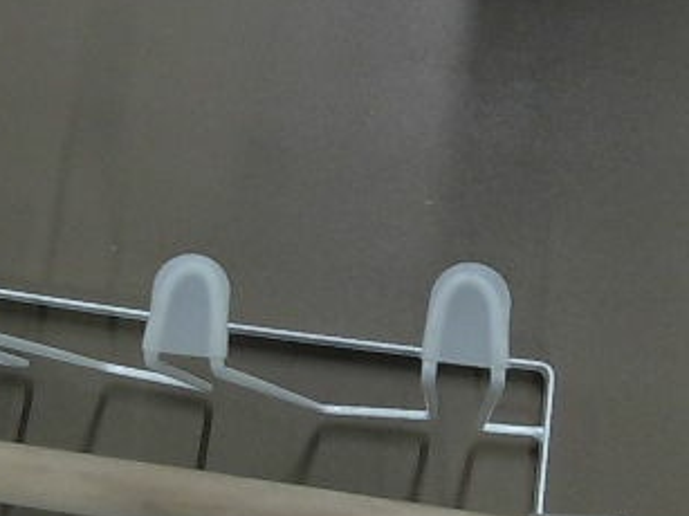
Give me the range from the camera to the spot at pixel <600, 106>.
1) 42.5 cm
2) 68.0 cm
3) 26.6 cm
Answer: 1
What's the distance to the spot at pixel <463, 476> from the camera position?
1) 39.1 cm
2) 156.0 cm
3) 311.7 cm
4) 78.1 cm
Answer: 1
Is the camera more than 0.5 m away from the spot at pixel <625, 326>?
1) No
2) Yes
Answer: 1
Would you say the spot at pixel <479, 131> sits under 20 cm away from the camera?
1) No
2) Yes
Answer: 1
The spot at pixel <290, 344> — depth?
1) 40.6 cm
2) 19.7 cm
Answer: 1
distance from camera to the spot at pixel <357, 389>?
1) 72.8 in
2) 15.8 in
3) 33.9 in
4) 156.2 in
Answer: 2
